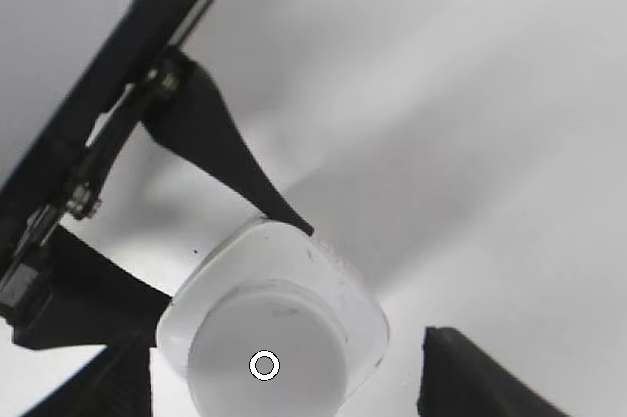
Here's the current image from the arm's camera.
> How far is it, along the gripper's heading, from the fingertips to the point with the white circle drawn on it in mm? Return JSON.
{"estimate_mm": 13}
